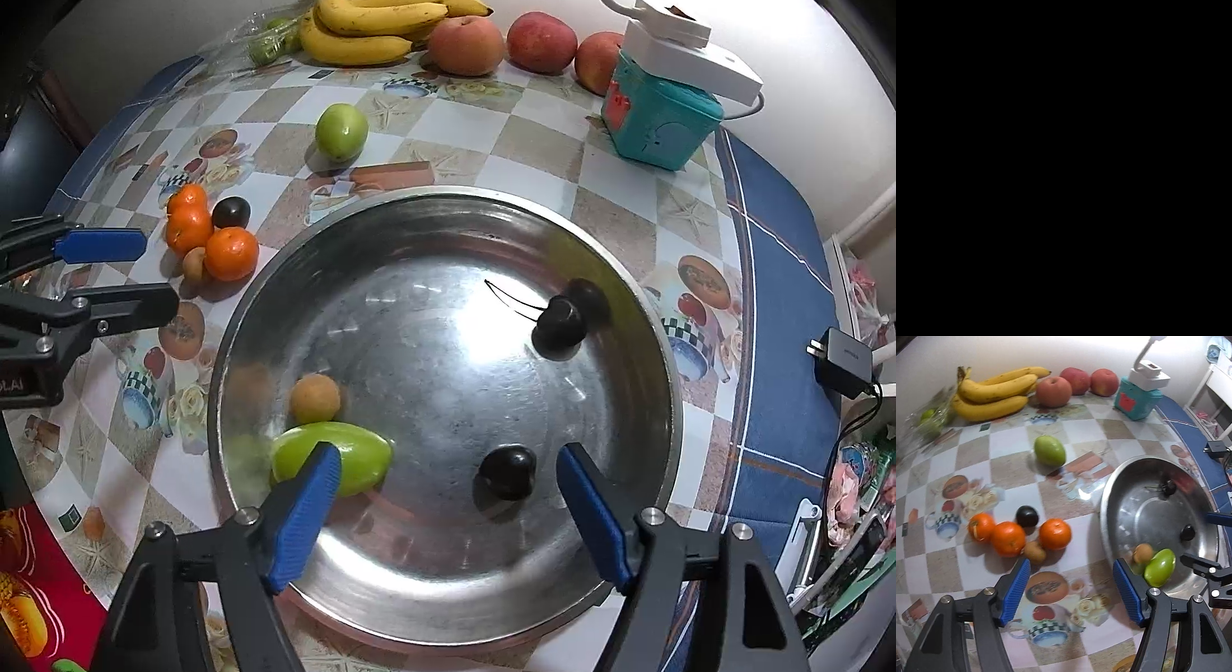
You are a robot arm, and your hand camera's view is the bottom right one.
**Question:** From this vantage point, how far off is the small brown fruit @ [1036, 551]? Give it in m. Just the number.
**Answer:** 0.165

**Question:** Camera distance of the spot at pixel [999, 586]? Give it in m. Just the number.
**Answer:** 0.075

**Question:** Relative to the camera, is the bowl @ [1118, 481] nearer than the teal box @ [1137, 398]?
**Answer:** Yes

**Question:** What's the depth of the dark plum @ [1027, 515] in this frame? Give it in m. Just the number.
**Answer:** 0.179

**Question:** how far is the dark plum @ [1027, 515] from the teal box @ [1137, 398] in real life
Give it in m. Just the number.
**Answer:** 0.309

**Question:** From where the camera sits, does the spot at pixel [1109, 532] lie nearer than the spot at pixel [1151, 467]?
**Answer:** Yes

